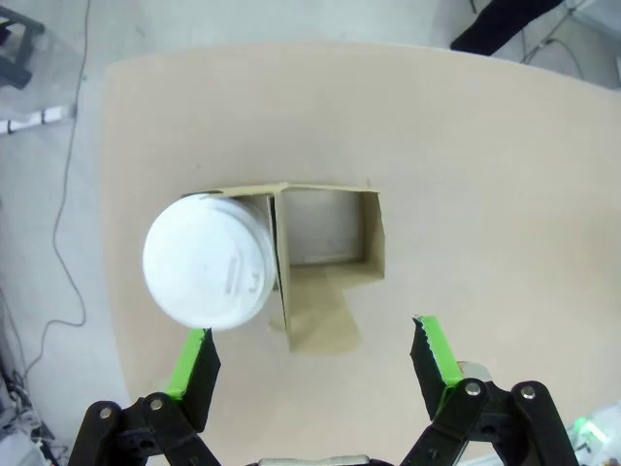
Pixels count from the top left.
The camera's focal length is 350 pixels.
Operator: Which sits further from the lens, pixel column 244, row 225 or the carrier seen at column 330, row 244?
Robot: carrier seen at column 330, row 244
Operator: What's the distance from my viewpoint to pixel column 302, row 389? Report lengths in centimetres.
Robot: 41.6
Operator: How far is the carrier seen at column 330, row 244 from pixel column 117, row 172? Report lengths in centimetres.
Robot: 27.0
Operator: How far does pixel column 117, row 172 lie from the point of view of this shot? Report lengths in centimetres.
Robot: 37.6
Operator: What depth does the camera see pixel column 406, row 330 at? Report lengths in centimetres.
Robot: 41.8
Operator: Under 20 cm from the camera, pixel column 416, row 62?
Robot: Nope
